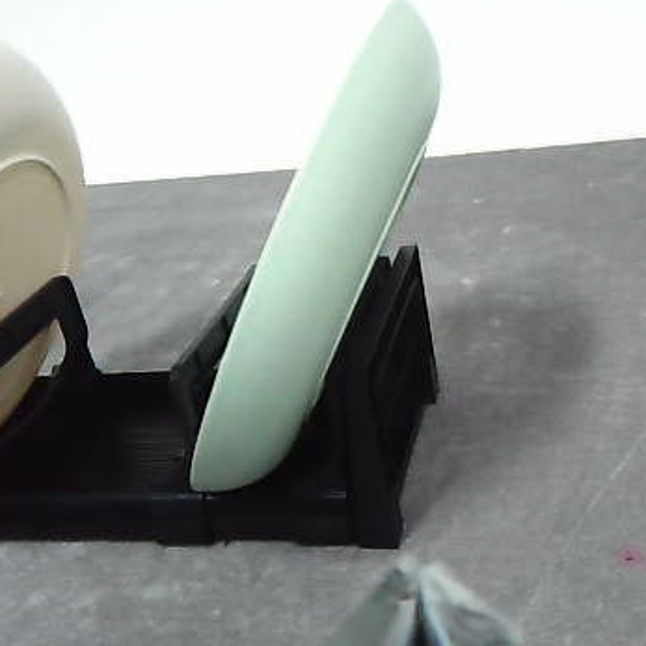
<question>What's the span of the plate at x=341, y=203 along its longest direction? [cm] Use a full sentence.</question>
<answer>Physically, the plate at x=341, y=203 is about 17.1 cm in length.</answer>
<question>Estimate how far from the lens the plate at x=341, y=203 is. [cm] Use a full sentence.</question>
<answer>In this image, the depth of the plate at x=341, y=203 is roughly 24.1 cm.</answer>
